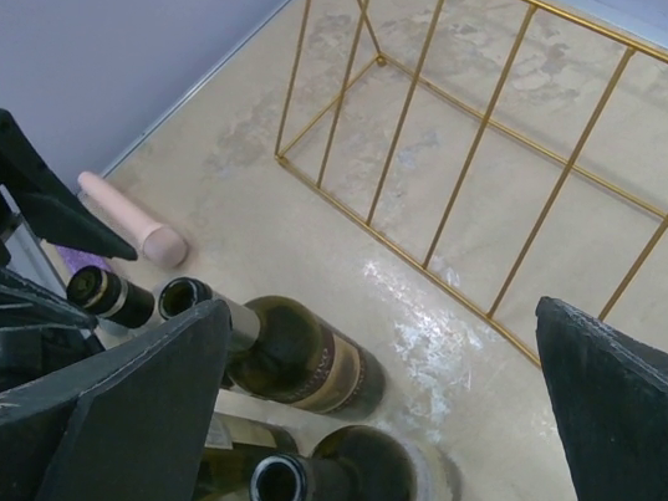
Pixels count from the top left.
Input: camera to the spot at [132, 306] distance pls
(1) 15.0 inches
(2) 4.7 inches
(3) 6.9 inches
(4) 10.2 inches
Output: (1) 15.0 inches
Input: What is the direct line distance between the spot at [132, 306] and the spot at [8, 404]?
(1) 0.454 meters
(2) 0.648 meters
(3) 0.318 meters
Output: (3) 0.318 meters
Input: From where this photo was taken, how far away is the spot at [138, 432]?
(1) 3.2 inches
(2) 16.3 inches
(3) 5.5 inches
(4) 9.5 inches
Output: (1) 3.2 inches
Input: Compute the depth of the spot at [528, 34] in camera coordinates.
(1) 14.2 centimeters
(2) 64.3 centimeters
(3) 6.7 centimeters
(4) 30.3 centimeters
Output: (2) 64.3 centimeters
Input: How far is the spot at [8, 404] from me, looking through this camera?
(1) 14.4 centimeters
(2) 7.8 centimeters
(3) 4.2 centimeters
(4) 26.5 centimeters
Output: (2) 7.8 centimeters
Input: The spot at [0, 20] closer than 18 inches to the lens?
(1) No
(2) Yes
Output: (1) No
